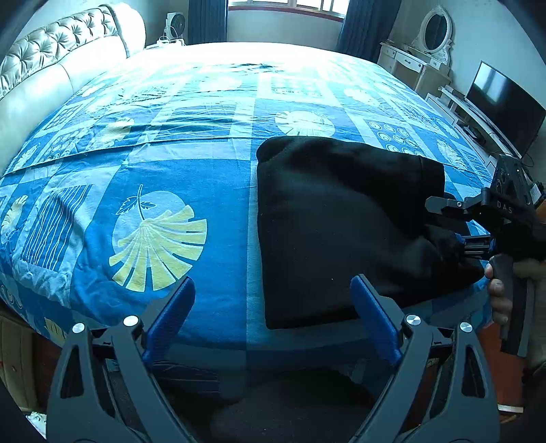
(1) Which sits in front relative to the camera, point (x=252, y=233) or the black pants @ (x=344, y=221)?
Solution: The black pants @ (x=344, y=221).
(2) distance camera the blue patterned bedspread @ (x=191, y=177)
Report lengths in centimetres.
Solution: Approximately 27.2 centimetres.
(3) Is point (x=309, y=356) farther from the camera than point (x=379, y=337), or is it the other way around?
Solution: Point (x=309, y=356).
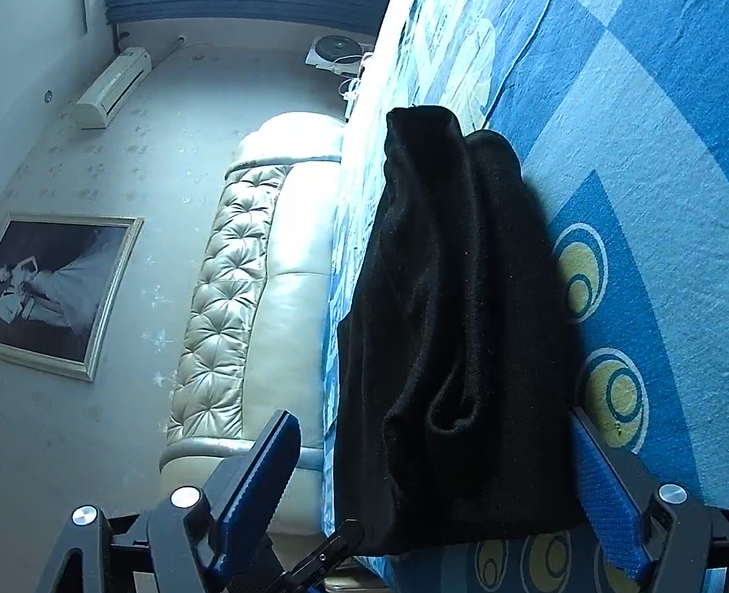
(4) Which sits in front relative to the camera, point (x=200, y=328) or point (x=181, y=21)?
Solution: Point (x=200, y=328).
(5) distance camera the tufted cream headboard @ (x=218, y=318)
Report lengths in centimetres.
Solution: Approximately 139.5 centimetres.
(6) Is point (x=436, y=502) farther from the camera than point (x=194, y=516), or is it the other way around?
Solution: Point (x=436, y=502).
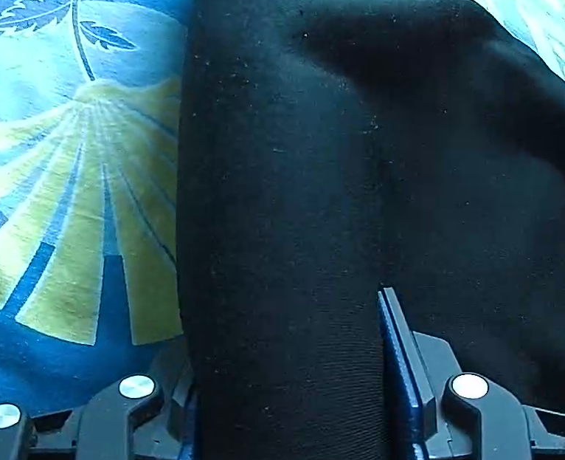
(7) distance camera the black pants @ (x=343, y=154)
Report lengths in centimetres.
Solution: Approximately 11.2 centimetres.
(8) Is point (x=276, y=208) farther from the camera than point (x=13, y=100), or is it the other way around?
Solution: Point (x=13, y=100).
